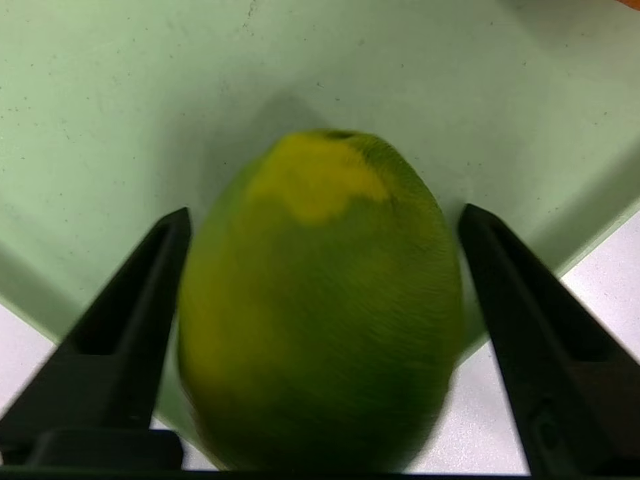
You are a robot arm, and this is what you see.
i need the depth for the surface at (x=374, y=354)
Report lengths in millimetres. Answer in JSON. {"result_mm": 79}
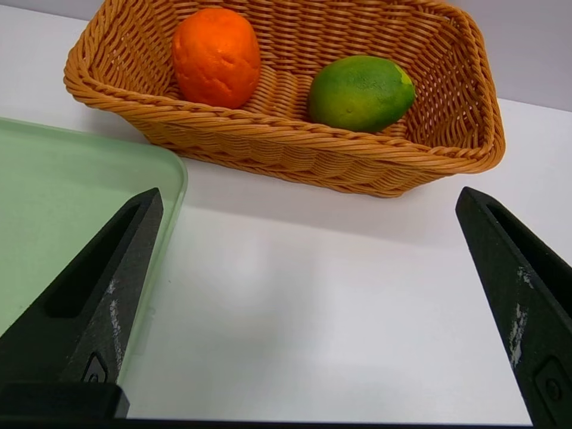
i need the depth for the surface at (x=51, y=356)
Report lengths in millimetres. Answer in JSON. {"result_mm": 64}
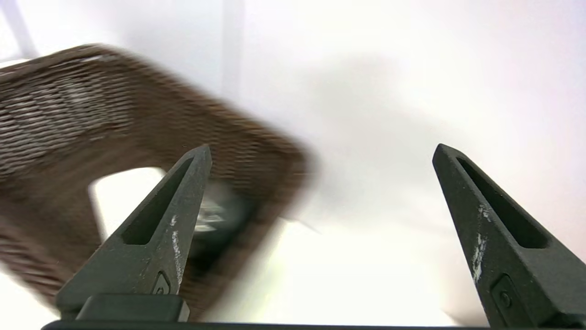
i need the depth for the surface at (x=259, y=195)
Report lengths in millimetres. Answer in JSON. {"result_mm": 332}
